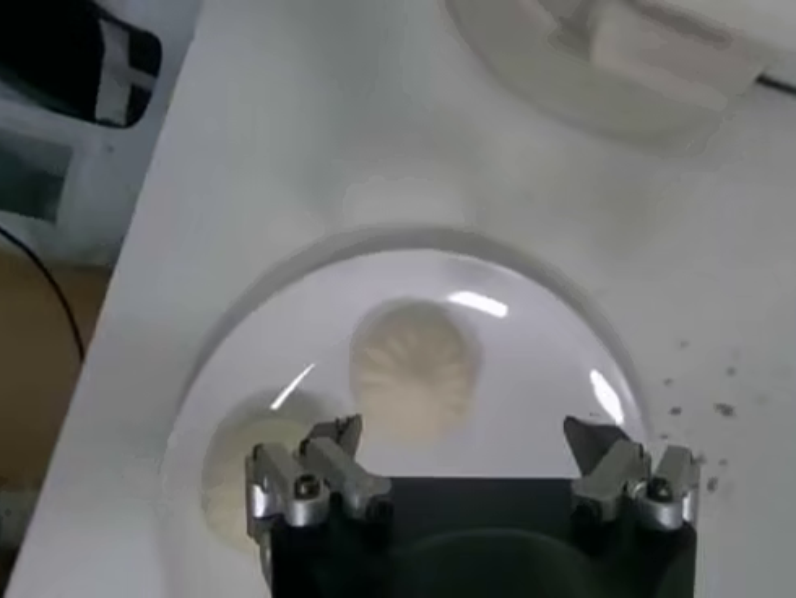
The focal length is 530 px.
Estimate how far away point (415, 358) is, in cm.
36.3
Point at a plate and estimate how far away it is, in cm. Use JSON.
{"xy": [566, 351], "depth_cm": 36.9}
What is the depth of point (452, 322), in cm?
36.6
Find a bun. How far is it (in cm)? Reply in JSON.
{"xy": [416, 366], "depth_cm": 36.4}
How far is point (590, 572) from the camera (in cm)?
12.8
